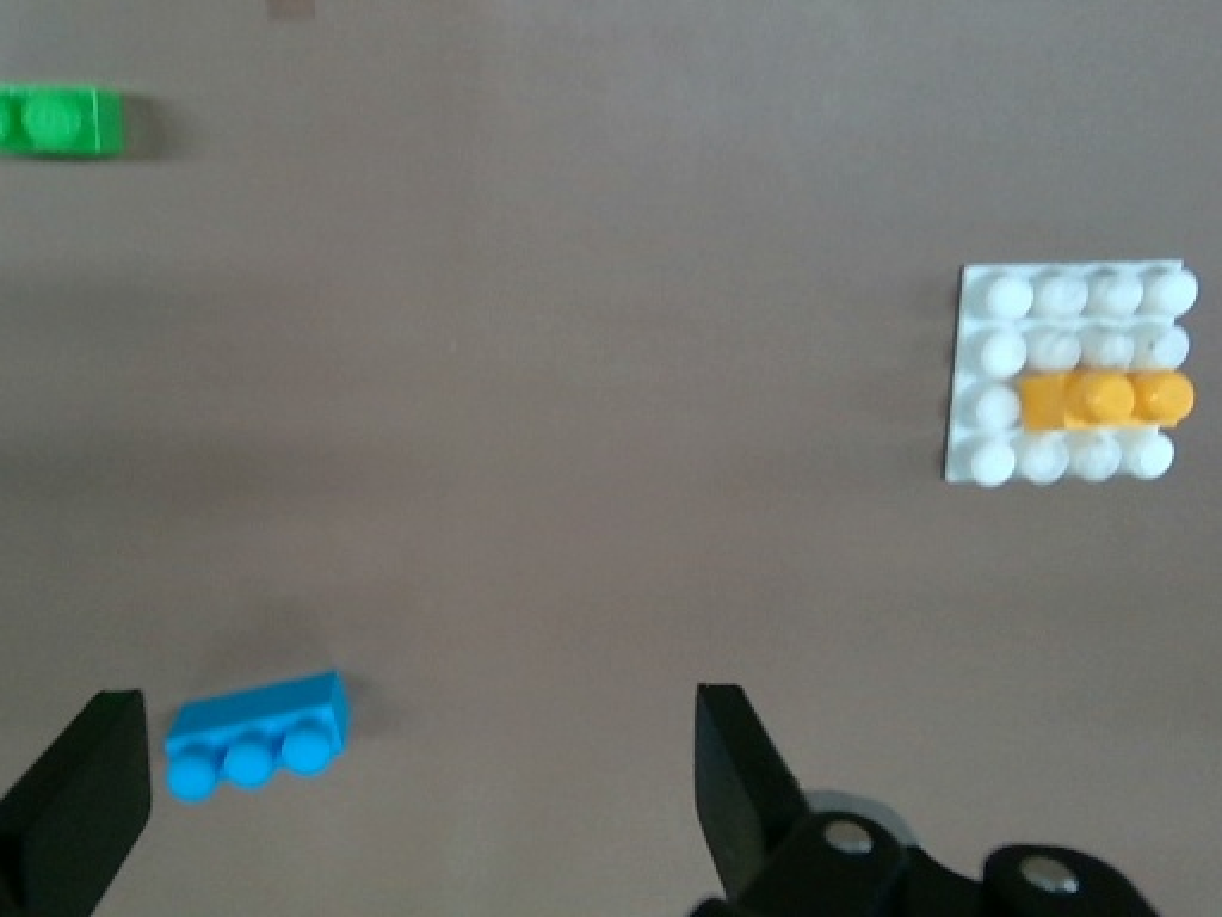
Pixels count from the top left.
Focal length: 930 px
(1) Ranking the green brick located at (x=41, y=122) and the blue three-stud brick located at (x=256, y=734) by distance from the camera, which comes out farther?
Solution: The blue three-stud brick
(2) Am I right that the blue three-stud brick located at (x=256, y=734) is wider than 0.9 inches? True or false?
Solution: True
(3) How much length does the blue three-stud brick located at (x=256, y=734) have? In inches, please.
Solution: ~3.9 inches
(4) Estimate depth: the yellow block. In inches, please.
Solution: ~18.5 inches
